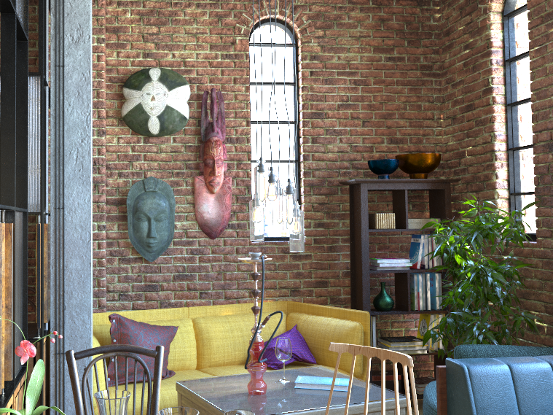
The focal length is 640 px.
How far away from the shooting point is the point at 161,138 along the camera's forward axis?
4.81 m

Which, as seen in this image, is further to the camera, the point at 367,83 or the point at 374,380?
the point at 367,83

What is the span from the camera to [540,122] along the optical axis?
13.9ft

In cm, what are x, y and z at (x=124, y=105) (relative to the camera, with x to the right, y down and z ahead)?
(-113, -76, 466)

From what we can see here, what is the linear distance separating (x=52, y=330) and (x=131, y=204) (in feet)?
5.43

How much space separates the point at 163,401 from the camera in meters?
3.70

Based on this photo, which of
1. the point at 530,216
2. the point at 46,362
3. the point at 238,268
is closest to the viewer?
the point at 46,362

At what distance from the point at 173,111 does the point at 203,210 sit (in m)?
0.77

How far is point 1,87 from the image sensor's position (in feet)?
6.66

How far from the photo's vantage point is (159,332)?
13.4ft

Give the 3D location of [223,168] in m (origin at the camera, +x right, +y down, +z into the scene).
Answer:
(-0.40, -0.30, 4.86)

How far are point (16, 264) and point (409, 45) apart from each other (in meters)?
4.01

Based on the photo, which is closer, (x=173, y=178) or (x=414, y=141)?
(x=173, y=178)

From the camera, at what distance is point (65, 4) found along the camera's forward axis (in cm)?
320

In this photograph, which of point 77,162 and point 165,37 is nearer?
point 77,162

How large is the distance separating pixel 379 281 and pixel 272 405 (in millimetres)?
2324

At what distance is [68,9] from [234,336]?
248 cm

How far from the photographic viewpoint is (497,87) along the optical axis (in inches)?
187

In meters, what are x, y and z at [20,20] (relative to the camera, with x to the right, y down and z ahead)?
(-0.90, -0.66, 2.14)

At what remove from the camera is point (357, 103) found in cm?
522

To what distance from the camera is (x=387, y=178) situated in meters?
4.91

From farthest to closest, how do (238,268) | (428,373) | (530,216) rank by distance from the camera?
1. (428,373)
2. (238,268)
3. (530,216)

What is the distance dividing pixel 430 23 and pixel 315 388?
330 centimetres
